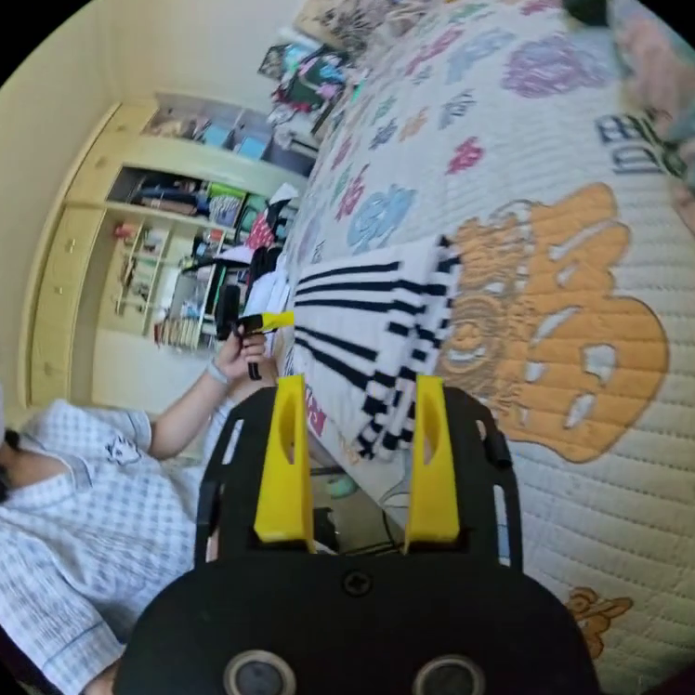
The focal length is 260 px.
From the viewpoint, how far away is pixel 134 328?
7.686ft

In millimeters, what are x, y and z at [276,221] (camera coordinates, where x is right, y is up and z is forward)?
(-414, 739, 1421)

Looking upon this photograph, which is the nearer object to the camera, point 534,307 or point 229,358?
point 534,307

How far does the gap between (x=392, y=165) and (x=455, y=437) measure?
1.279 feet

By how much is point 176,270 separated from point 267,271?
233.5 centimetres

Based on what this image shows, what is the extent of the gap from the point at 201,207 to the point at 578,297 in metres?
2.91

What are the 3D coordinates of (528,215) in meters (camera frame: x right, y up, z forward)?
(0.117, 0.092, 0.138)

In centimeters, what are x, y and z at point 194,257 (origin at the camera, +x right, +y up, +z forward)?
(-161.0, 98.4, 245.4)

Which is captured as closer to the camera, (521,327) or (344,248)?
(521,327)

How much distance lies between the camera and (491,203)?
169 millimetres

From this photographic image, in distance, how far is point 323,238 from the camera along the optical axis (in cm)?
53.2

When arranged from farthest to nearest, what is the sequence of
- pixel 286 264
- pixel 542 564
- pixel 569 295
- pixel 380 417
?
pixel 286 264 → pixel 380 417 → pixel 569 295 → pixel 542 564

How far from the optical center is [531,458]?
0.10 metres

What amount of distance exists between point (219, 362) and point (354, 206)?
41.6 centimetres

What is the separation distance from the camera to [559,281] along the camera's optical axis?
0.375 feet

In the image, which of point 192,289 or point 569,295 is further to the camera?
point 192,289

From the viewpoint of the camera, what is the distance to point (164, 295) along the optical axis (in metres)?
2.47

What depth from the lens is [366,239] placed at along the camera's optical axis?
34.1cm

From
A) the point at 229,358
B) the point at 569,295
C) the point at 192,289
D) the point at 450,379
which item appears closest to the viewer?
the point at 569,295

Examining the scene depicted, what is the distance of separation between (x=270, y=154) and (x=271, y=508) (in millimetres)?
3268

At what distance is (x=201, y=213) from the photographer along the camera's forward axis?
2.19 m

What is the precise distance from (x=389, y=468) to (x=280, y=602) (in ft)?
0.58

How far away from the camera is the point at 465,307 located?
0.17m
